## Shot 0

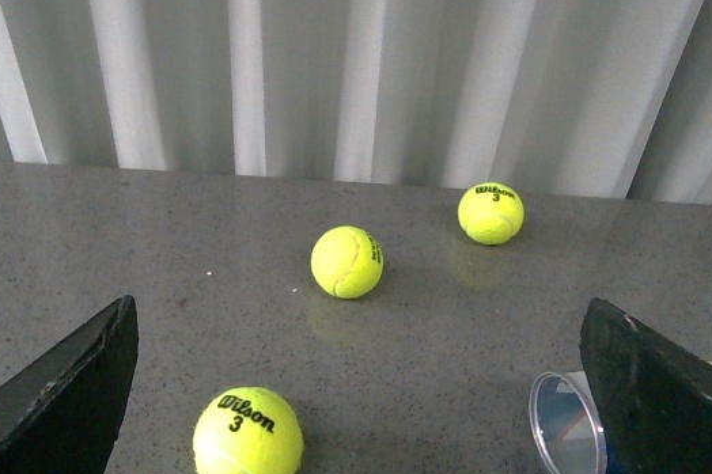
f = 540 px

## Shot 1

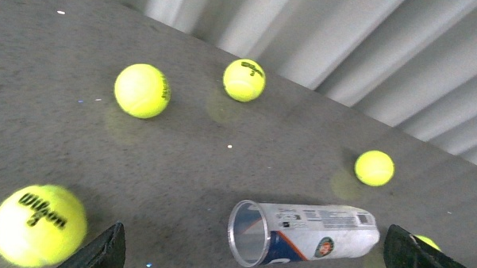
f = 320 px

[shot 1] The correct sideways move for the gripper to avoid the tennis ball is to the right.
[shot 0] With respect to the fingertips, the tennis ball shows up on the left side of the frame.
